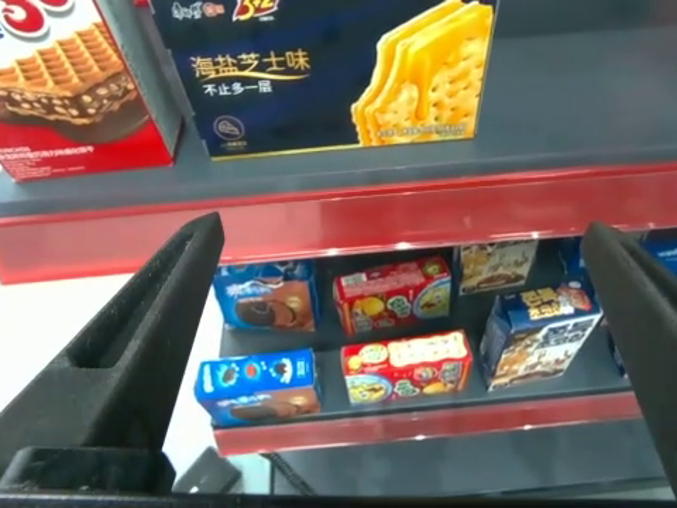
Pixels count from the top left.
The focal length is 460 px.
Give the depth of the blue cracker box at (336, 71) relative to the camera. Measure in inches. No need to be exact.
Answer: 9 inches
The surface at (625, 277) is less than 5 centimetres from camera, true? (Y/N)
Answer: N
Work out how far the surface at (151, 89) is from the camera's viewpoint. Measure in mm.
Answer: 248 millimetres
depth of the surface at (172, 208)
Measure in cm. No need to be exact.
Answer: 27 centimetres
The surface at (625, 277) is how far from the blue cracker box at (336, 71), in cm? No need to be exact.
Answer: 18 centimetres
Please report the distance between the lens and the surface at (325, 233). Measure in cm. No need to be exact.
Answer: 27 centimetres
